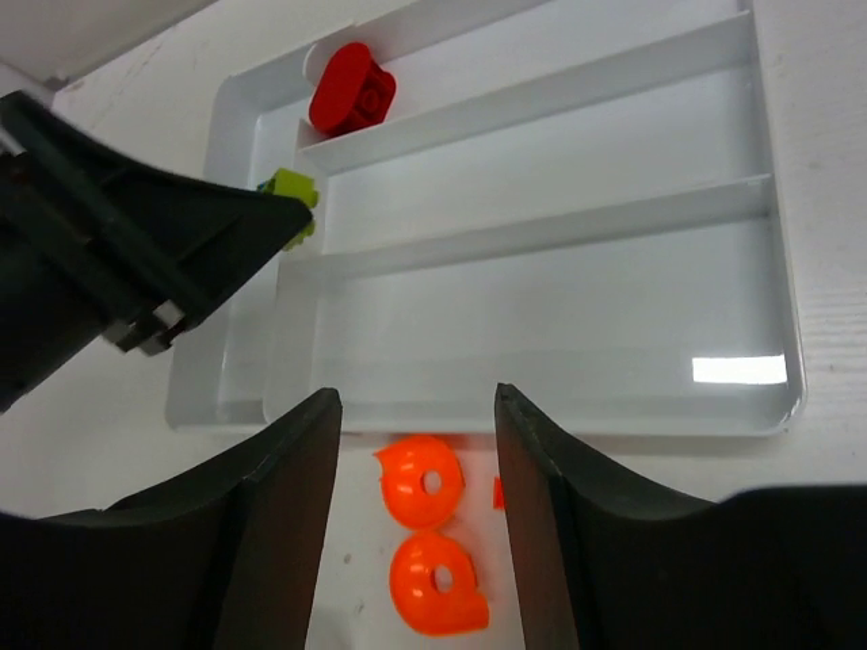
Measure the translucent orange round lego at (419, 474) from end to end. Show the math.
Actual span ≈ 4.6 cm
Edges: (410, 438), (433, 527)
Span in pixels = √((433 - 410)² + (527 - 438)²) = 92 px
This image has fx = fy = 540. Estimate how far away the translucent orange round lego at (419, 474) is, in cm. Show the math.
Distance = focal length × actual span / span in pixels = 540 × 4.6 / 92 = 27.0 cm
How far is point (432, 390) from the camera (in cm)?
29.8
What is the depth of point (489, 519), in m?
0.268
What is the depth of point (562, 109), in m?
0.296
